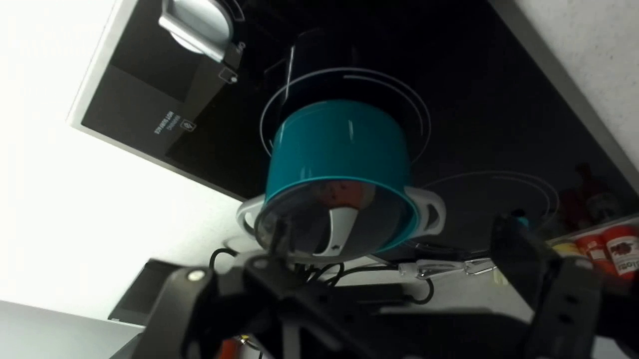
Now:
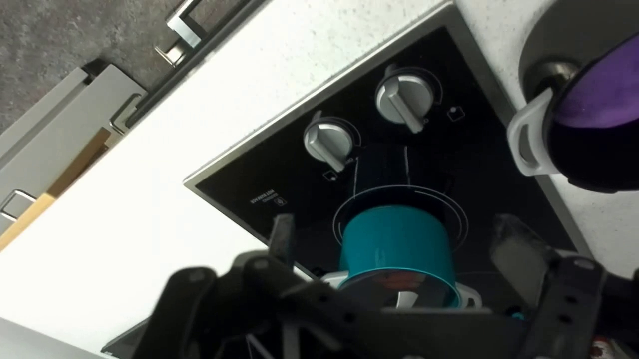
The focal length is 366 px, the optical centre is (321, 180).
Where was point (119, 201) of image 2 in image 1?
[19, 160]
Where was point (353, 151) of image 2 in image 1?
[238, 30]
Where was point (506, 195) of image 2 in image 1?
[469, 58]
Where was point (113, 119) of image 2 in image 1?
hidden
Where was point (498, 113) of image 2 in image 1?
out of view
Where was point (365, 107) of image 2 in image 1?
out of view
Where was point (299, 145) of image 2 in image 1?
[168, 37]
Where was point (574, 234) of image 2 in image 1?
[576, 100]
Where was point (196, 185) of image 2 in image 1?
[82, 122]
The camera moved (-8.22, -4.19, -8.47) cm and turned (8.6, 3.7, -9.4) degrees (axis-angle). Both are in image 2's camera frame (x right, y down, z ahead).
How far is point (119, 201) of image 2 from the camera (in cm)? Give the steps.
Match in image 1: (19, 160)
Lens distortion: small
Corrected for the turn = (19, 160) rotated by (-8.6, -3.7, 9.4) degrees = (-17, 162)
Disparity in x = -17 - 119 = -136 px
Pixels from centre = -17 - 321 = -338 px
Depth = (focal length * move right - pixels from centre * move ahead) / disparity = (366 * (-8.22) - (-338) * (-8.47)) / (-136) = (-3008.52 - 2862.86) / (-136) = -5871.38 / (-136) = 43.2 cm
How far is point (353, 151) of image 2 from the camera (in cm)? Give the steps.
Match in image 1: (238, 30)
Lens distortion: small
Corrected for the turn = (238, 30) rotated by (-8.6, -3.7, 9.4) degrees = (238, 76)
Disparity in x = 238 - 353 = -115 px
Pixels from centre = 238 - 321 = -83 px
Depth = (focal length * move right - pixels from centre * move ahead) / disparity = (366 * (-8.22) - (-83) * (-8.47)) / (-115) = (-3008.52 - 703.01) / (-115) = -3711.53 / (-115) = 32.3 cm
